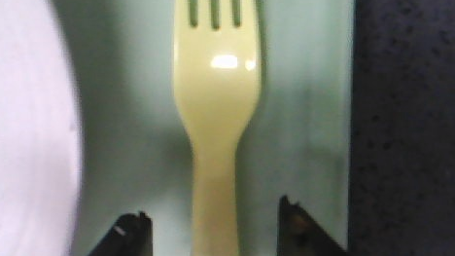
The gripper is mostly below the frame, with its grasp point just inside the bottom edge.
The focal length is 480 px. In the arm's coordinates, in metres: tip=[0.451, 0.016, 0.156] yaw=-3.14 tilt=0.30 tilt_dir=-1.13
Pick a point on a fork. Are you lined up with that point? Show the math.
Fork: at (216, 56)
Where the gripper would land: (226, 213)
Gap right in the picture ~ -0.002 m
Gap up in the picture ~ 0.046 m
Picture right, in the arm's axes = (cos(yaw), sin(yaw)) = (cos(-3.14), sin(-3.14)) = (-1.000, -0.002)
Picture up, in the arm's axes = (-sin(yaw), cos(yaw)) = (0.002, -1.000)
Move = gap right * picture right + gap up * picture up = -0.002 * (-1.000, -0.002) + 0.046 * (0.002, -1.000) = (0.002, -0.046) m
New position = tip + move = (0.451, 0.016) + (0.002, -0.046) = (0.453, -0.030) m
Length of the move = sqrt(0.002**2 + (-0.046)**2) = 0.046 m
Lined up (within 0.02 m)? 0.046 >= 0.02, so no
